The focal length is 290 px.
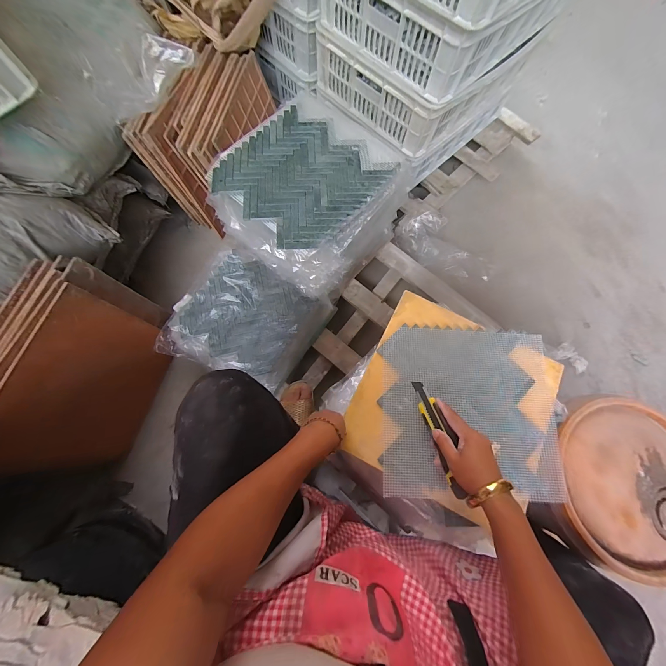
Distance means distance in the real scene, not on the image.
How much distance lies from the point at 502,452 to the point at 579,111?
56.60 inches

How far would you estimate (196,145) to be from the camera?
2.084ft

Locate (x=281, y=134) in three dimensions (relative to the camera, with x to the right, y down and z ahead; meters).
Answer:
(-0.106, -0.405, 0.587)

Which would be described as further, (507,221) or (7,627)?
(507,221)

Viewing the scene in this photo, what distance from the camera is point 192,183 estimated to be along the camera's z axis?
0.73 meters

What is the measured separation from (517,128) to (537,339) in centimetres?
89.7

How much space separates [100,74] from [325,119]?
1.528 ft

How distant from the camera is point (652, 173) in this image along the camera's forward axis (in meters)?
1.02

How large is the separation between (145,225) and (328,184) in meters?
0.52

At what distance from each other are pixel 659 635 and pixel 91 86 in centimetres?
172.6

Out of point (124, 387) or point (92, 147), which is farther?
point (124, 387)

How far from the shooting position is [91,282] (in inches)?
22.60

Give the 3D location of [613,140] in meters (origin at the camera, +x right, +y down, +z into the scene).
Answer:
(1.062, -0.728, 1.090)

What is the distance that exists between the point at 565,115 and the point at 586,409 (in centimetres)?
128.8

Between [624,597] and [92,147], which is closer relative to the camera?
[624,597]

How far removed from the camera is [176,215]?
2.793 ft

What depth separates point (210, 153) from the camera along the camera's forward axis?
65.0cm

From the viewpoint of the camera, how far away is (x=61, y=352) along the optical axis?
52.7cm

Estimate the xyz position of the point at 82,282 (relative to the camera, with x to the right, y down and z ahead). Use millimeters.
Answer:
(-481, -96, 553)

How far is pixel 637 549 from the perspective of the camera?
460 millimetres

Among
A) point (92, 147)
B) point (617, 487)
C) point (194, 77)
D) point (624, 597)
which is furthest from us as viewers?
point (194, 77)

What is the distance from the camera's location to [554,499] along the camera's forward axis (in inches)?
17.92

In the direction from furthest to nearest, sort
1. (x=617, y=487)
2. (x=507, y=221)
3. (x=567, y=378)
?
(x=507, y=221) > (x=567, y=378) > (x=617, y=487)
